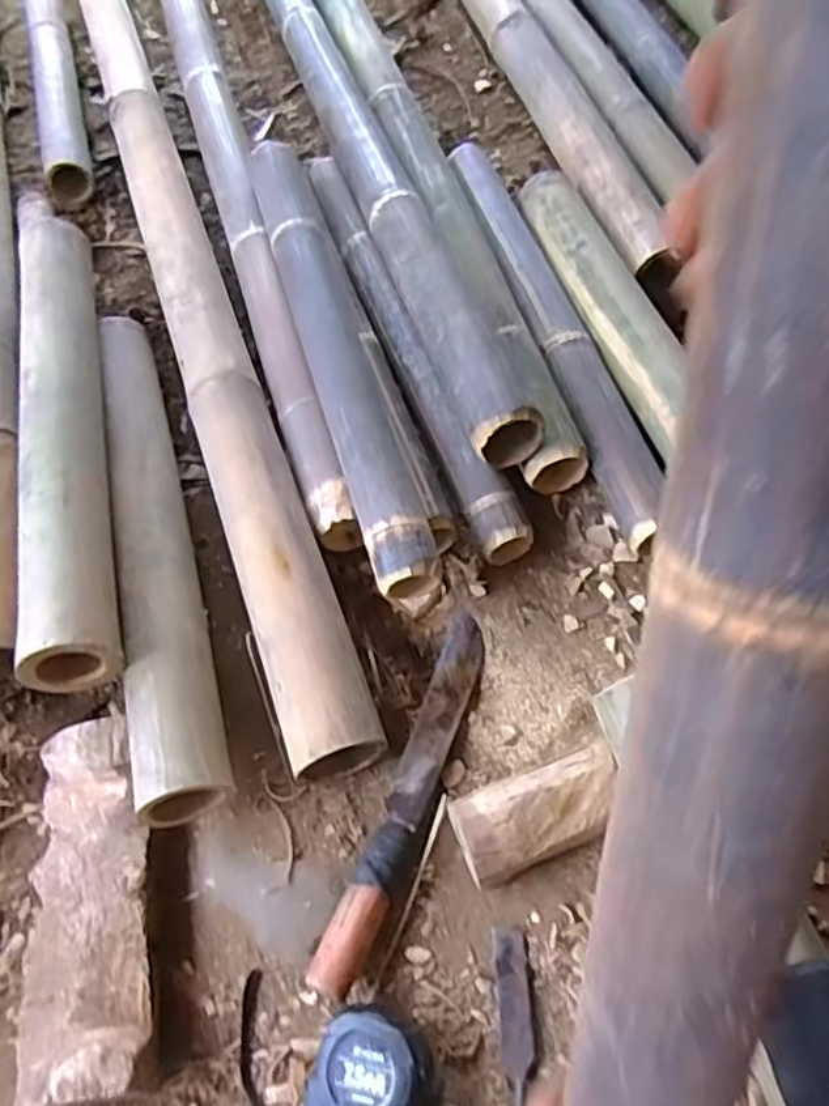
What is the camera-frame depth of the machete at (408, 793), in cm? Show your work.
Edge pixels: (479, 624), (326, 1001)
Real span across the line of sight: about 35.5 cm
Span in the image = sqrt((479 - 326)^2 + (1001 - 624)^2) = 407 px
Focal length: about 760 px
Distance from the camera = focal length * real span / span in the image = 760 * 35.5 / 407 = 66.3 cm
